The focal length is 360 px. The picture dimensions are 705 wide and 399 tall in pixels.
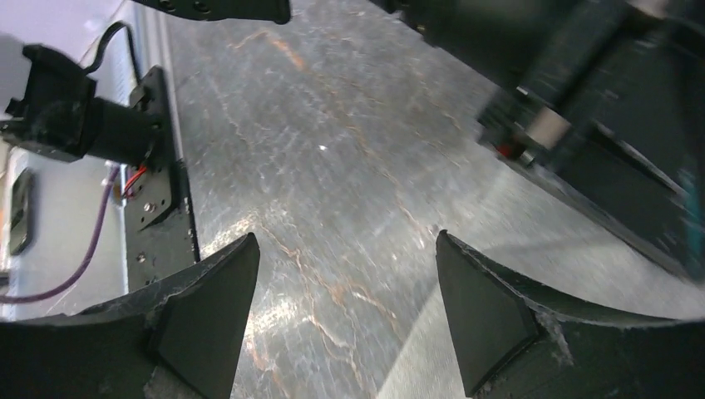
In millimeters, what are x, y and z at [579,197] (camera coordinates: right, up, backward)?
(80, 1, -124)

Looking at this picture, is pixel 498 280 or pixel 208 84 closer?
pixel 498 280

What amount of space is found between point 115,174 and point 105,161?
0.056m

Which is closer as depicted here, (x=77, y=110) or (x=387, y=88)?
(x=387, y=88)

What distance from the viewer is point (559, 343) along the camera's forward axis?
6.2cm

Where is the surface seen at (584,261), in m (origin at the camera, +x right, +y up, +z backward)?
(0.108, -0.028, -0.165)

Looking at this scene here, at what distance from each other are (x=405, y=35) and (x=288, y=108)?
0.110m

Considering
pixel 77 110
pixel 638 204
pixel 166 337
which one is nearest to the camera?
pixel 166 337

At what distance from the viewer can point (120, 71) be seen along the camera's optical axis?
515 millimetres

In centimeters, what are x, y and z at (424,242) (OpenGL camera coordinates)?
(4.3, -2.4, -21.1)

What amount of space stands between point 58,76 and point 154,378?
1.154 ft

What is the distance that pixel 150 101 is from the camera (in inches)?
16.57

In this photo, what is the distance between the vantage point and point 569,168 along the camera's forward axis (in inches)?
4.86

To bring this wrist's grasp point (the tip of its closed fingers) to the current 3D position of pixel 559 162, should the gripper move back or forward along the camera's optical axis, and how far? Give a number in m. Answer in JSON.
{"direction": "back", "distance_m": 0.032}

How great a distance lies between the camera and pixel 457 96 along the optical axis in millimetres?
216

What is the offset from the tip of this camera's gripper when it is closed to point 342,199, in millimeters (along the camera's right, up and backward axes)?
(-4, 18, -101)

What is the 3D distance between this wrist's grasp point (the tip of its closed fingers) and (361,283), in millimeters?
88

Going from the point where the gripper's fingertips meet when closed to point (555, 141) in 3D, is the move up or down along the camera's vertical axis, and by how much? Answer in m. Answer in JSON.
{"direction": "up", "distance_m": 0.035}

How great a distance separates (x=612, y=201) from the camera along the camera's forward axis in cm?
12.5

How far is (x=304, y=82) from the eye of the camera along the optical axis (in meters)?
0.294

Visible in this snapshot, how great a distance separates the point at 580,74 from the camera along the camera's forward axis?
0.108 metres

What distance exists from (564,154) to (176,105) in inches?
16.03

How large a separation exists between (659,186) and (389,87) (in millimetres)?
163

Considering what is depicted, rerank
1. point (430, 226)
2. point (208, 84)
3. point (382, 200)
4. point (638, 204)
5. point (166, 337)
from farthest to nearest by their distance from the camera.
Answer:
point (208, 84)
point (382, 200)
point (430, 226)
point (638, 204)
point (166, 337)

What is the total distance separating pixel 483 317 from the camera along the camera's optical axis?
0.097 meters

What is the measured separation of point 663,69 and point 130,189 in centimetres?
46.5
